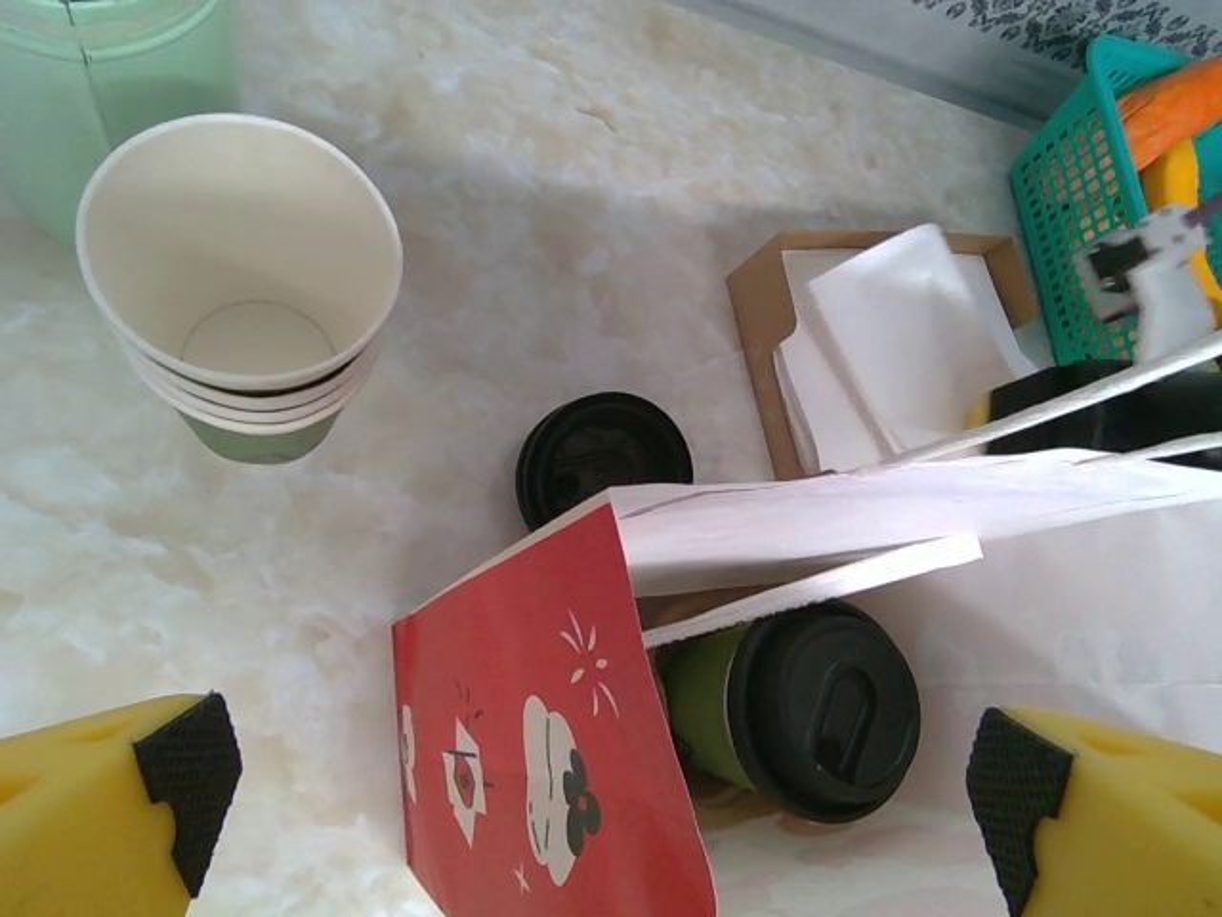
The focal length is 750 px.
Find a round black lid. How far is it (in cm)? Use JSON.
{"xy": [604, 440], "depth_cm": 39.6}
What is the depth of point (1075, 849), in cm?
7.6
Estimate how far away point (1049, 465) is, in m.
0.190
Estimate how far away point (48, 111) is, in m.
0.258
